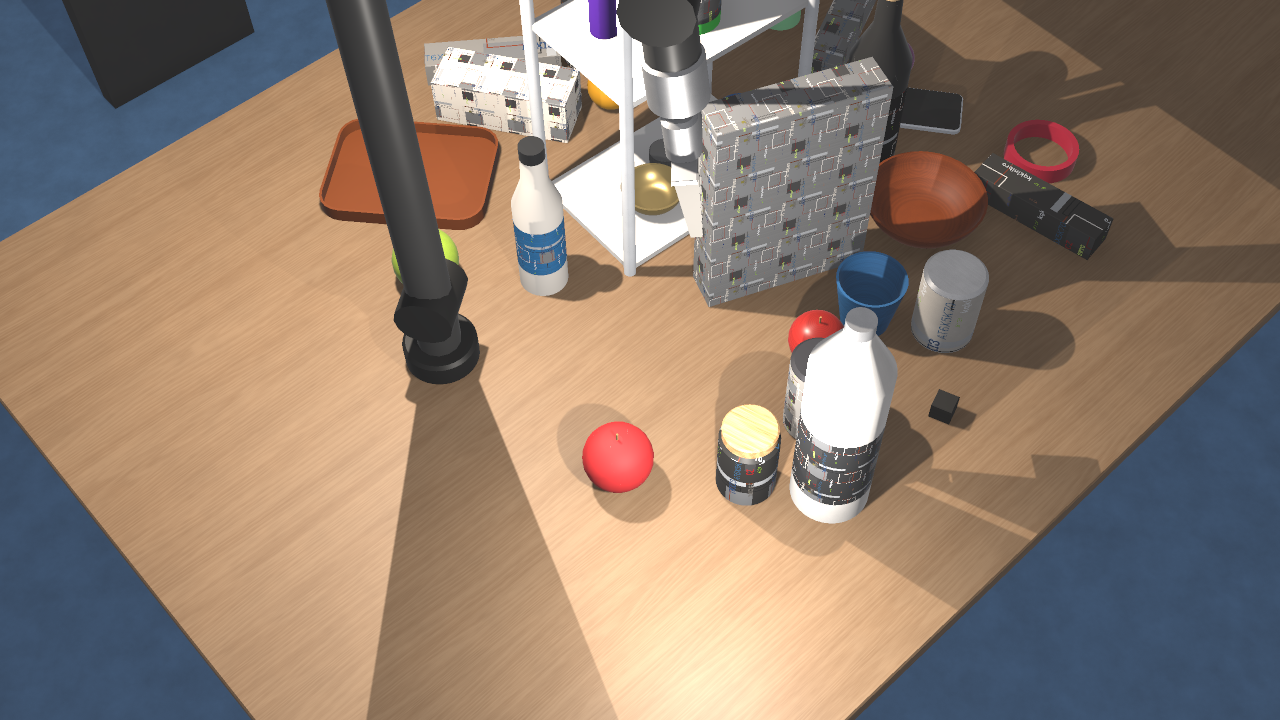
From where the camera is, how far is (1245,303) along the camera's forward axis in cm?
172.6

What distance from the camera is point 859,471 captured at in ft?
4.83

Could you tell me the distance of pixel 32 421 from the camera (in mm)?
1642

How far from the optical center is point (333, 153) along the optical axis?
1.86 meters

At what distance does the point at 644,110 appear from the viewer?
6.324 ft

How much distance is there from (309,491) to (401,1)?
5.822 ft

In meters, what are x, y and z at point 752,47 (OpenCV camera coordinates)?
(0.158, -0.440, 1.998)

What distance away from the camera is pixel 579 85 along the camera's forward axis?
189.3 centimetres

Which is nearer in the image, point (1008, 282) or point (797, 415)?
point (797, 415)

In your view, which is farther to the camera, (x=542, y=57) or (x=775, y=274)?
(x=542, y=57)

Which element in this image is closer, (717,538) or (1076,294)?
(717,538)

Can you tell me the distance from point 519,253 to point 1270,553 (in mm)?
1377

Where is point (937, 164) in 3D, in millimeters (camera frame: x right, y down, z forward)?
(381, -250, 1816)

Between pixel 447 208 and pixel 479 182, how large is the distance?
0.06m

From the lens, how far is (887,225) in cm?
179.2

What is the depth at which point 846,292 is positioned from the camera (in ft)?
5.60

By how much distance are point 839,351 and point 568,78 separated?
0.69 metres
